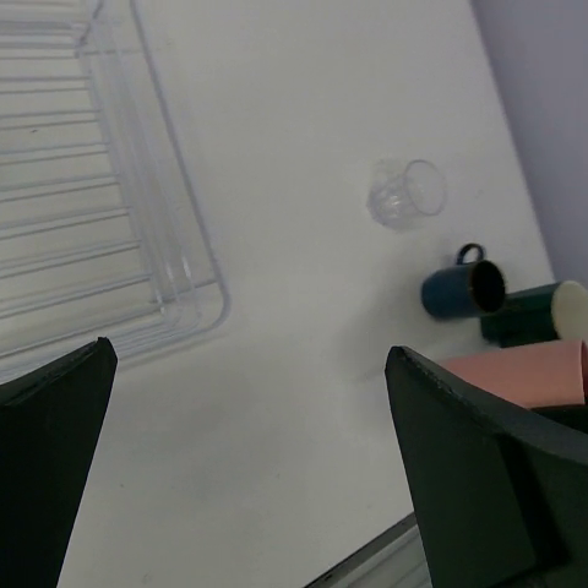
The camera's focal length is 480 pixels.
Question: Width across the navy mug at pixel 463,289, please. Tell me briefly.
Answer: Probably around 9.3 cm.

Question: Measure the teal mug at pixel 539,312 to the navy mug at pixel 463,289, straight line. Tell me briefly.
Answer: roughly 10.7 cm

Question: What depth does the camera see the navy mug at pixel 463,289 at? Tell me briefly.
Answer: About 52.6 cm from the camera.

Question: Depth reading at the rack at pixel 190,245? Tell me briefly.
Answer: 45.6 cm.

